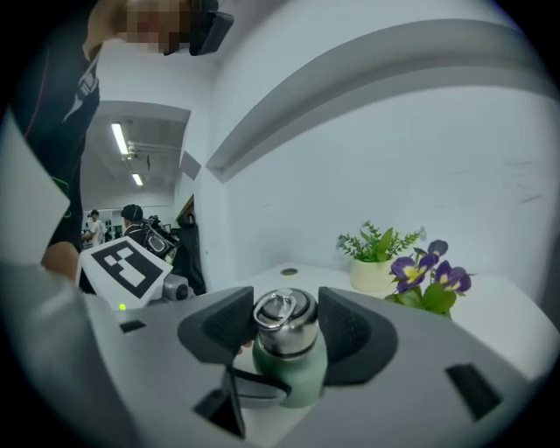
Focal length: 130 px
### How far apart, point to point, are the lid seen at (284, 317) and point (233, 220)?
It's about 97.2 cm.

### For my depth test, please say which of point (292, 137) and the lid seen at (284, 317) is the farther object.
The more distant is point (292, 137).

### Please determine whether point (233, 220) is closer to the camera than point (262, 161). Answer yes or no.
No

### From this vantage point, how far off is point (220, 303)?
6.4 cm from the camera.

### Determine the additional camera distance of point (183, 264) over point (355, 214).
My estimate is 59.2 cm.

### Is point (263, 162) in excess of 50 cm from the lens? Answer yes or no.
Yes

